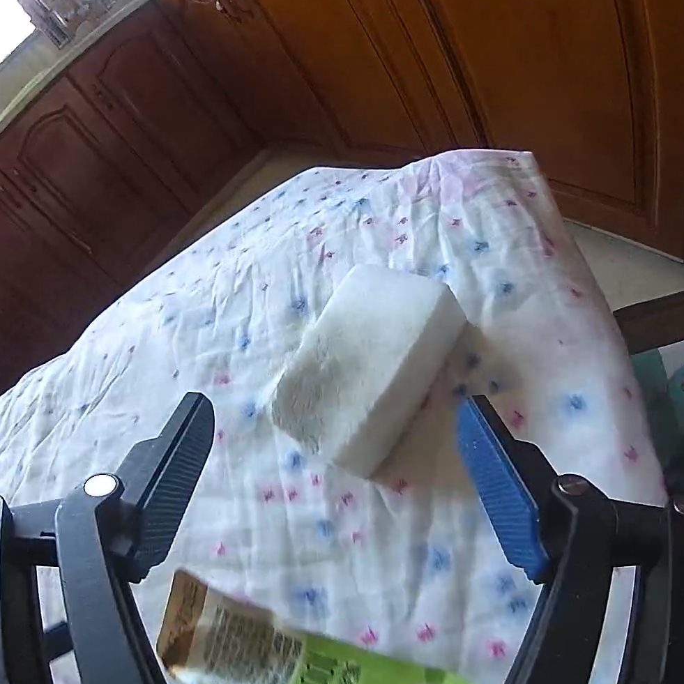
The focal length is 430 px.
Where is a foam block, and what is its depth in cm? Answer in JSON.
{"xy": [368, 367], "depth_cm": 15.7}
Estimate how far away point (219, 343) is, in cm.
25.3
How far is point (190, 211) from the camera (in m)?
1.422
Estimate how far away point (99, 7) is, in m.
1.225
